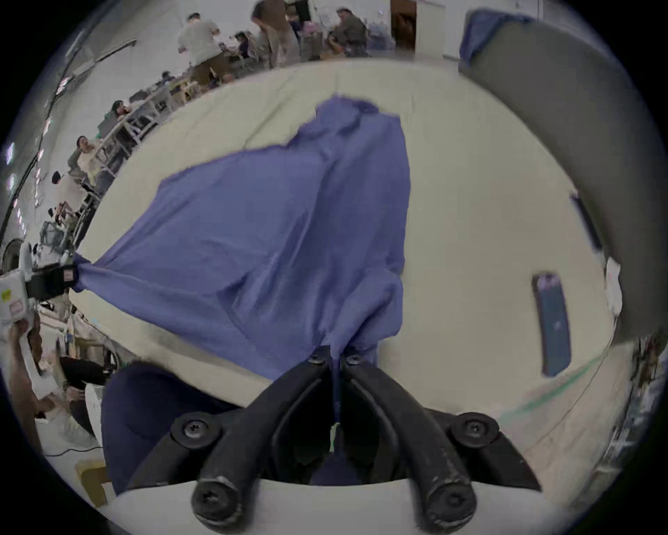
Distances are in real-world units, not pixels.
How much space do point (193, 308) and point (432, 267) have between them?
296mm

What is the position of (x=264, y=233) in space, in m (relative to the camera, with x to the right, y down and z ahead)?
(-0.095, -0.047, 0.257)

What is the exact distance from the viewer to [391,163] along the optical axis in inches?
10.99

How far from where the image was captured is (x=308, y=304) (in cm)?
18.8

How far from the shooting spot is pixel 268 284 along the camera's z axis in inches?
8.25

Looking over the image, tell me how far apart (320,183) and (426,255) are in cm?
17.7

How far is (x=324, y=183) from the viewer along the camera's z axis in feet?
0.882

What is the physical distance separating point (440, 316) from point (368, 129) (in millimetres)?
346

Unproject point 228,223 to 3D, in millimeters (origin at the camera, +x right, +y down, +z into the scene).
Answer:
(-161, -67, 270)

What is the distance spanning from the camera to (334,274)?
197 mm

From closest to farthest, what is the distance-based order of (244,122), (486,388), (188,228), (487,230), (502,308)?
(486,388) < (502,308) < (487,230) < (188,228) < (244,122)

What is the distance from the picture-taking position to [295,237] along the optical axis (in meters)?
0.225

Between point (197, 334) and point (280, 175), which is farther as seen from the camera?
point (280, 175)

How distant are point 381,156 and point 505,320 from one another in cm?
29.9

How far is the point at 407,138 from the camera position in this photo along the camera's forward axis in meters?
0.314

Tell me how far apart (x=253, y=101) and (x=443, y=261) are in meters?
0.763

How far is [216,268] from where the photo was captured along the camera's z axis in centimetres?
21.8

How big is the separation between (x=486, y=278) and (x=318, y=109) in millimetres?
491

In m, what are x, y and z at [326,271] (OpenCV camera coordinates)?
(-0.007, 0.003, 0.199)

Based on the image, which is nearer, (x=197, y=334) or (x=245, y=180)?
(x=197, y=334)

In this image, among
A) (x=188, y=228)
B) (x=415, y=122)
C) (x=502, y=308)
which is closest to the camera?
(x=502, y=308)

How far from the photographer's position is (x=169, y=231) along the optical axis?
282mm
